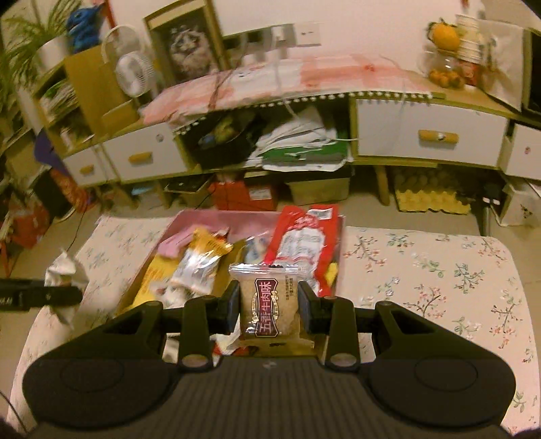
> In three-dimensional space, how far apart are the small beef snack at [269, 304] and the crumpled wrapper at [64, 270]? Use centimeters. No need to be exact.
20 cm
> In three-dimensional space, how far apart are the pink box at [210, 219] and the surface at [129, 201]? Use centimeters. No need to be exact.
94 cm
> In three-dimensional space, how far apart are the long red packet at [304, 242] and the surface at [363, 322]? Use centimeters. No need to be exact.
18 cm
